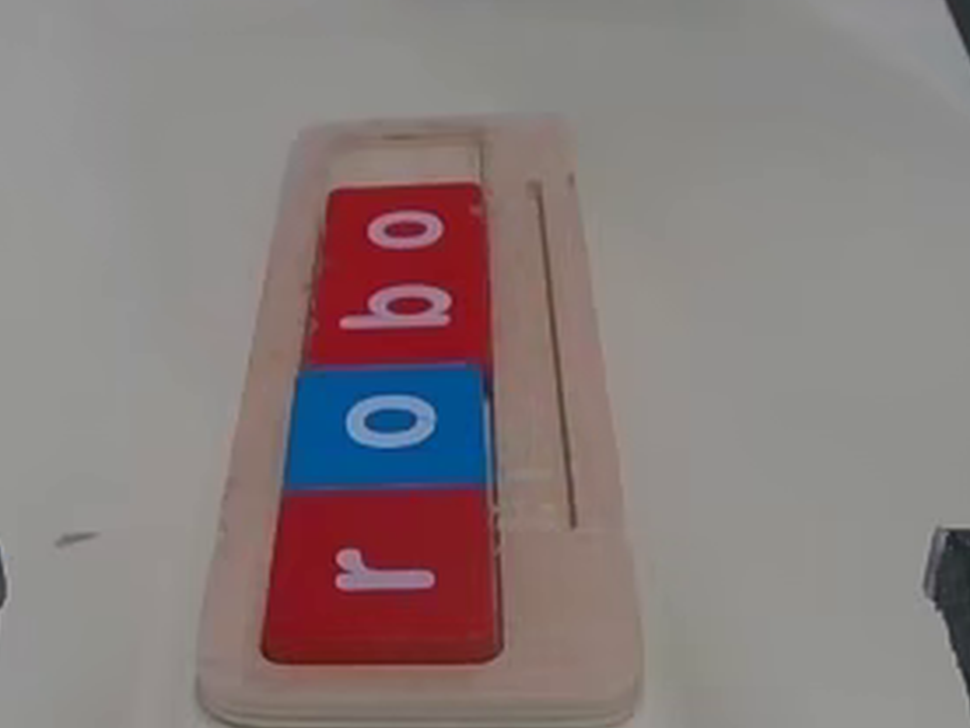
How wide does the hand have to open to take the red tile seen at (379,579)?
Answer:
30 mm.
Please report the distance between the lens and the red tile seen at (379,579).
Answer:
185 mm.
